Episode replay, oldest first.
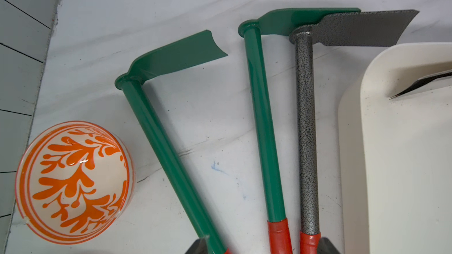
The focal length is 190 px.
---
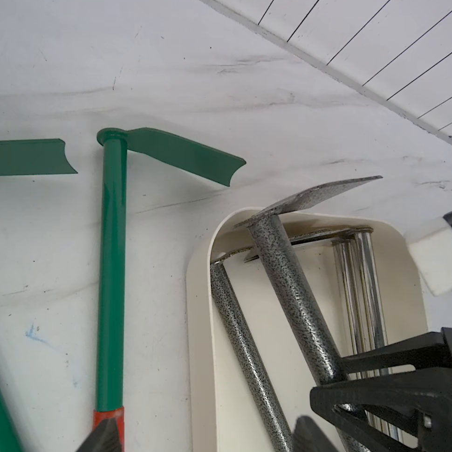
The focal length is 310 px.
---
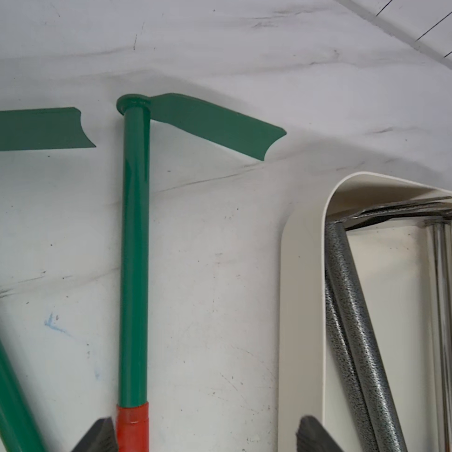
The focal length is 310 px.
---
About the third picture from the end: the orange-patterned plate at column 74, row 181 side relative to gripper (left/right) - Left
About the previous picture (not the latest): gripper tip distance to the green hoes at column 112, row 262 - 193 millimetres
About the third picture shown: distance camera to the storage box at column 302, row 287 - 263 millimetres
